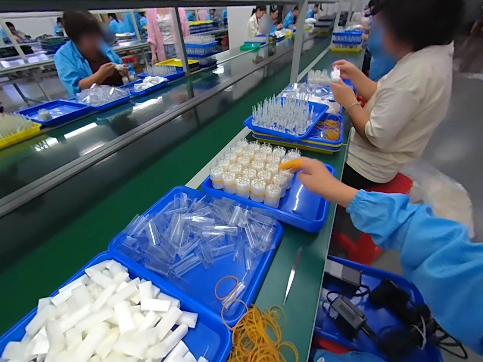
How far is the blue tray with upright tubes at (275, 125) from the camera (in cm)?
84.8
